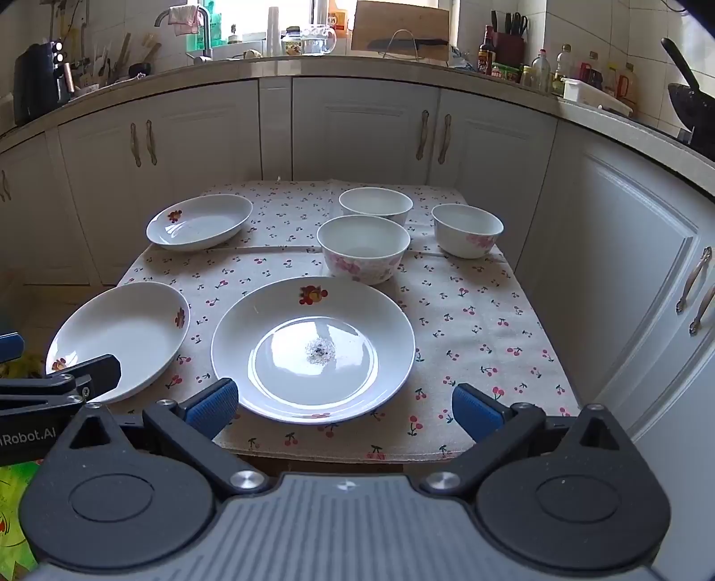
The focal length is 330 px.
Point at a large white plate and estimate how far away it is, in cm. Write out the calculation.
Pixel: (311, 350)
Endpoints: (211, 350), (414, 350)
Size in pixels = 414 − 211 = 203 px
Physical size ≈ 18.1 cm
Depth = focal length × physical size ÷ size in pixels = 330 × 18.1 ÷ 203 = 29.4 cm
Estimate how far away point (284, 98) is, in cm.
73.9
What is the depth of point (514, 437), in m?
0.068
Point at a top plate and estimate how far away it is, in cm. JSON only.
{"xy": [202, 222], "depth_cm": 54.0}
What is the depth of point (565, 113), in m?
0.630
